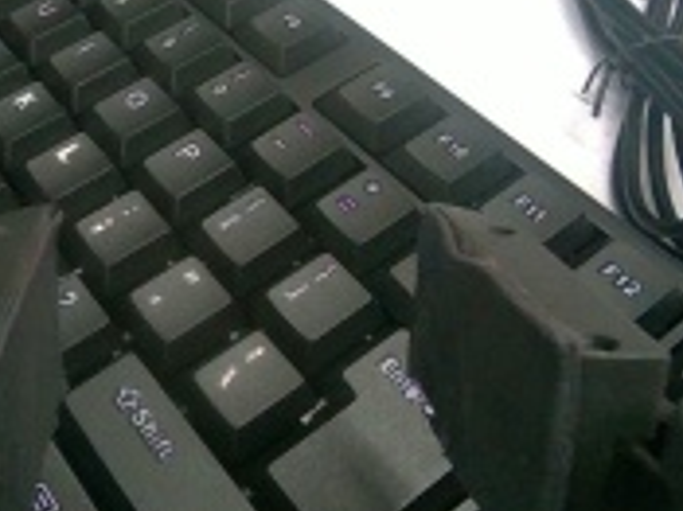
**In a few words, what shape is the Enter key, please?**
L-shaped

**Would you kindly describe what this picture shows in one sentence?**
A close-up of a black computer keyboard on a white surface, with dark gripper fingers in the foreground and a bundle of black cable at the upper right.

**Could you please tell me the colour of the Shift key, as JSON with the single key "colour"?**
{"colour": "black"}

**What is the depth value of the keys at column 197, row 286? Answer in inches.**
5.7 inches

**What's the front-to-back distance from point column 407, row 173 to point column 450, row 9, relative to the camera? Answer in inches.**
2.4 inches

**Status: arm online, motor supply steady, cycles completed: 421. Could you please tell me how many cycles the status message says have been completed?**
The status message says 421 cycles have been completed.

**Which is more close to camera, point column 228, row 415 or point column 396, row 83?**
point column 228, row 415

